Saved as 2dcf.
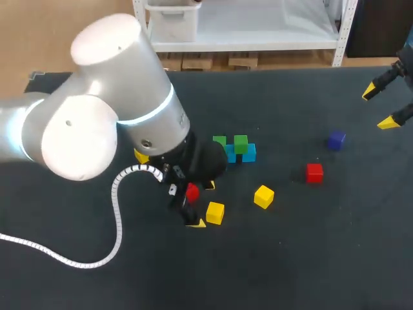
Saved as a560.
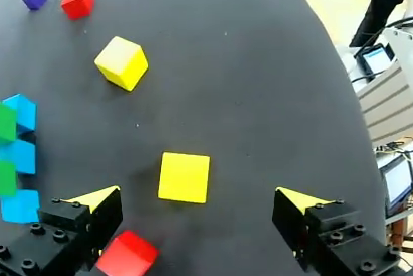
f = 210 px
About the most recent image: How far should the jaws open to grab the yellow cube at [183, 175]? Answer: Approximately 3.0cm
